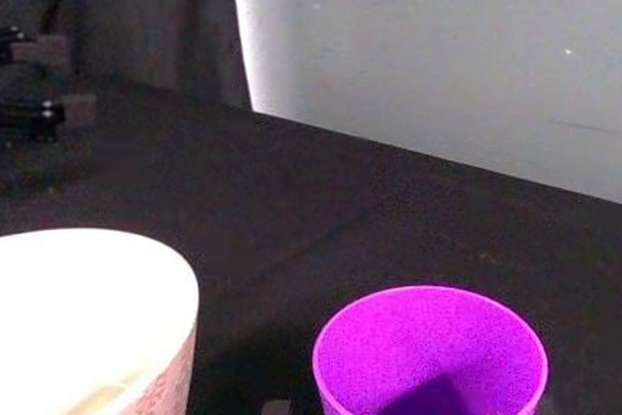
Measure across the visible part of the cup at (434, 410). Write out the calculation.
Real span ≈ 5.6 cm
Endpoints: (325, 412), (534, 410)
Span in pixels = sqrt((534 - 325)^2 + (412 - 410)^2) = 209 px
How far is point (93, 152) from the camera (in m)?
0.534
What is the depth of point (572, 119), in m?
0.723
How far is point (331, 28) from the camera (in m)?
0.899
